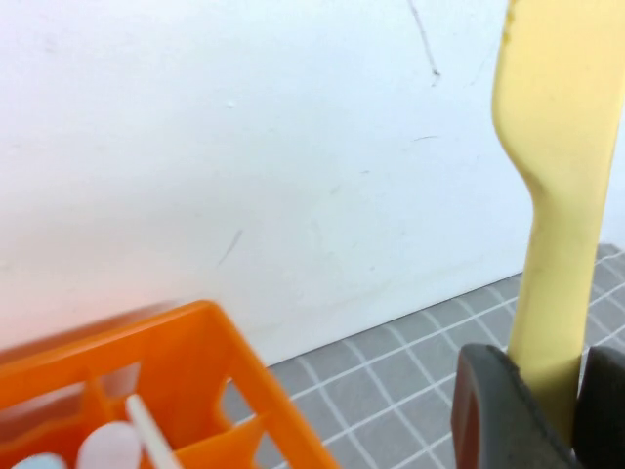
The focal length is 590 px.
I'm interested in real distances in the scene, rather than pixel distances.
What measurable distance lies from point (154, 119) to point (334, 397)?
28.1cm

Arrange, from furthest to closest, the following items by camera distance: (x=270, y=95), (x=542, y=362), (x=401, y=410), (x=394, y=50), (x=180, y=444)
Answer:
(x=401, y=410) → (x=180, y=444) → (x=394, y=50) → (x=270, y=95) → (x=542, y=362)

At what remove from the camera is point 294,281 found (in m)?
0.48

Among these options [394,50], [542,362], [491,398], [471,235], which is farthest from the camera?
[471,235]

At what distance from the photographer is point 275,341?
51.2cm

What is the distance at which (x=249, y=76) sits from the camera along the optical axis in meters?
0.34

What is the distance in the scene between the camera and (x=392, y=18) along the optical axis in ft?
1.24

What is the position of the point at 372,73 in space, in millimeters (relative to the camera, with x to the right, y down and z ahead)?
(43, -113, 397)

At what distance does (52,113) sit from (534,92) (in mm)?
254

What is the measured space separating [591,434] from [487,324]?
0.56 m

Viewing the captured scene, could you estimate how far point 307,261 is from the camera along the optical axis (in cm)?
47.4

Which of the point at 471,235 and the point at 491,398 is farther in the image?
the point at 471,235

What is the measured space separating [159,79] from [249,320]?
0.22 m

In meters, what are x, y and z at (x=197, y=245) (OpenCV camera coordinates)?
(-0.075, 0.002, 0.397)

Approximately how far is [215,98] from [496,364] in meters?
0.28

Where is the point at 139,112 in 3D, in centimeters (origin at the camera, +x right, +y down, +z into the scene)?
(-9.1, -7.0, 31.9)

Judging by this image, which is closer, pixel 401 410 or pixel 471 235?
pixel 401 410

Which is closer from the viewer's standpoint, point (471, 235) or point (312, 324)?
point (312, 324)

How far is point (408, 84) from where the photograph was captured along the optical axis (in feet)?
1.39

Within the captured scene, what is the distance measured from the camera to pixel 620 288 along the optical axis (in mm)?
786

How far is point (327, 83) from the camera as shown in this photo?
1.248ft

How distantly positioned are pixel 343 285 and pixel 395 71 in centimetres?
19.4

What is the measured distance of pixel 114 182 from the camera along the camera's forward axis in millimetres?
333
